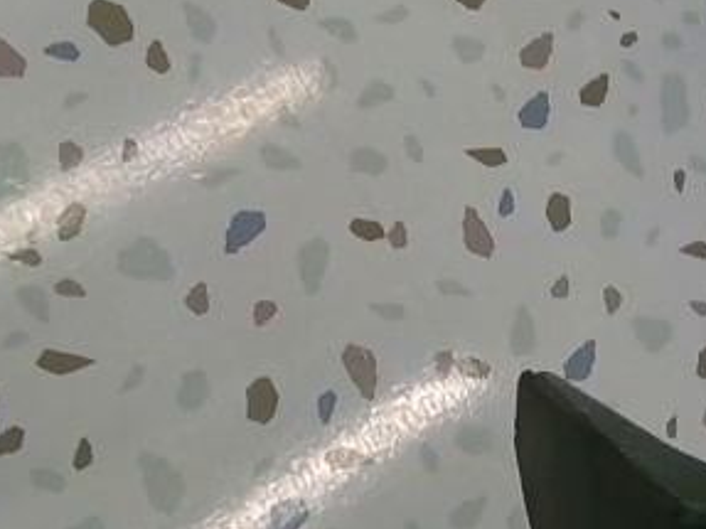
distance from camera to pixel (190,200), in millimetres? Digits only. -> 338
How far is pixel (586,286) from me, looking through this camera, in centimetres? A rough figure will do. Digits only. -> 39
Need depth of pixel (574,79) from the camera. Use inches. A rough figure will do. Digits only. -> 16
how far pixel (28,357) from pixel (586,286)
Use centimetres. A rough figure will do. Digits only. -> 22
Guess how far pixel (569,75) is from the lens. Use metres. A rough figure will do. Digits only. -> 0.41
